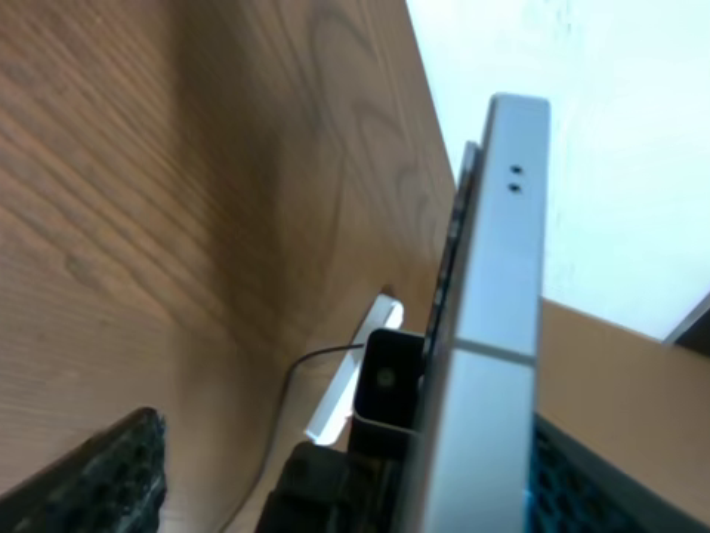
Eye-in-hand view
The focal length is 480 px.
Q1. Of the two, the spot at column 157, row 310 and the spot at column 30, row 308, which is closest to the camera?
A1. spot at column 30, row 308

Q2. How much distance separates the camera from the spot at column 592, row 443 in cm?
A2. 87.6

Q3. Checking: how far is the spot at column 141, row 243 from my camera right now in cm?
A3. 29.8

